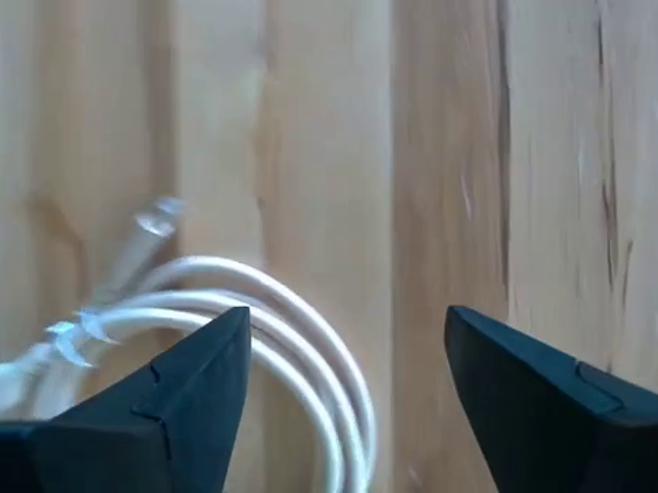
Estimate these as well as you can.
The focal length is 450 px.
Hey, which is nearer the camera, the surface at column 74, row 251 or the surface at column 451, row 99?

the surface at column 451, row 99

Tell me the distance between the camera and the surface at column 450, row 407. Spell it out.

eighteen centimetres

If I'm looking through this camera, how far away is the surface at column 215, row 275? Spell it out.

eighteen centimetres

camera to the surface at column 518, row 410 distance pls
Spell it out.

eight centimetres

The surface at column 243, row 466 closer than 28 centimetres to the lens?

yes

